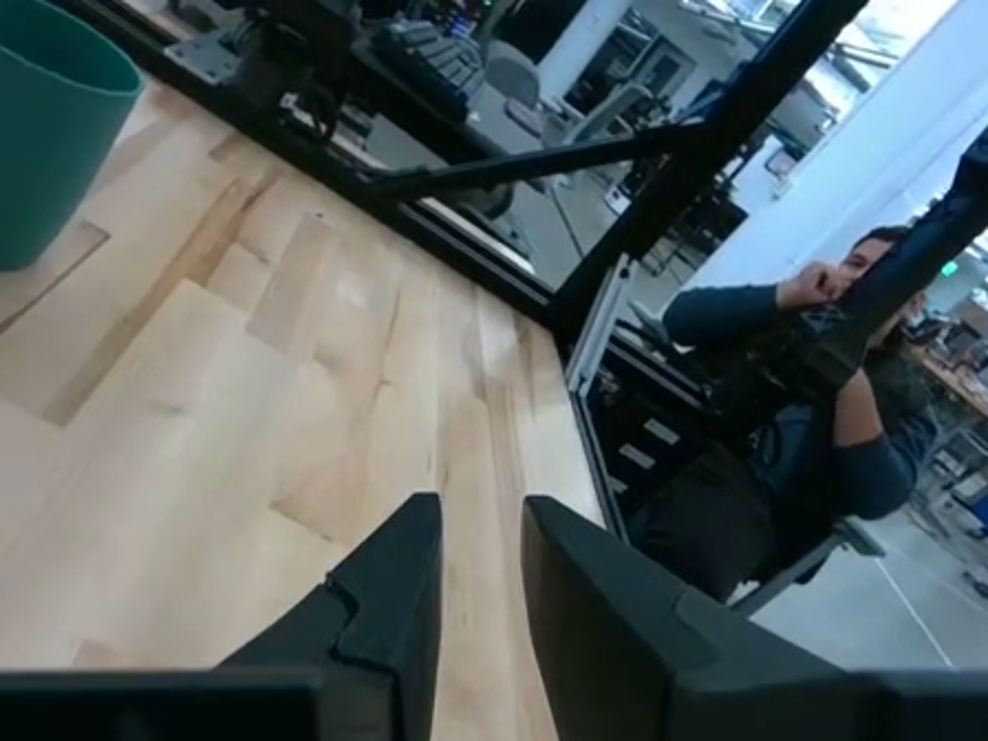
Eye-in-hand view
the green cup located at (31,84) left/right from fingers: Left: 15.6 cm
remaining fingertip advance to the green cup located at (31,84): 19.3 cm
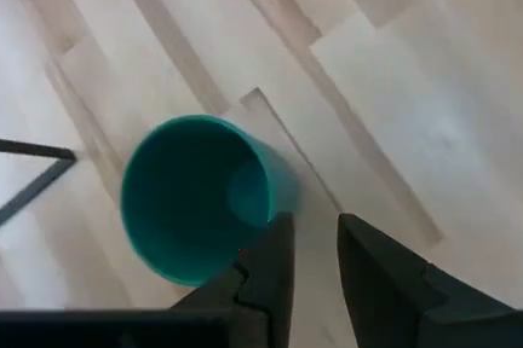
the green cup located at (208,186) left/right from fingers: Left: 5.9 cm
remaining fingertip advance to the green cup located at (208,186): 14.4 cm
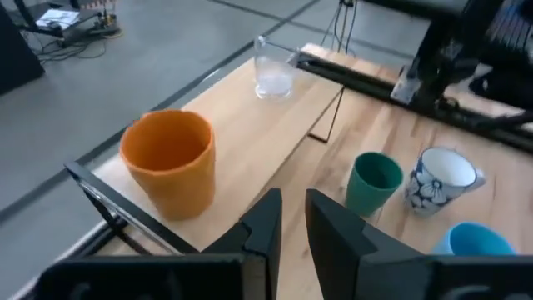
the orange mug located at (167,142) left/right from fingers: Left: 12.5 cm
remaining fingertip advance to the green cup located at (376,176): 33.7 cm
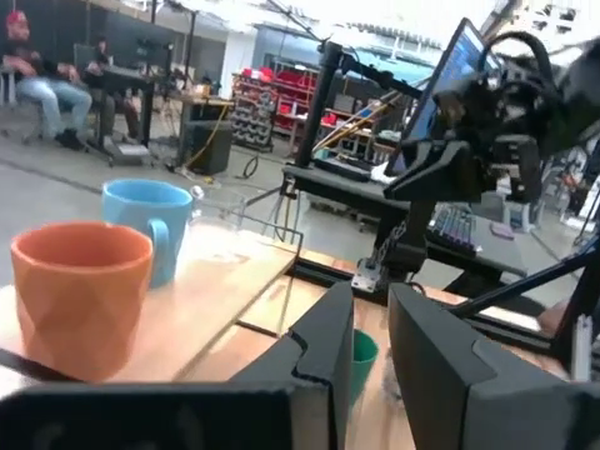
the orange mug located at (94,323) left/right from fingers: Left: 17.1 cm
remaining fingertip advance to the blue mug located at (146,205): 27.2 cm
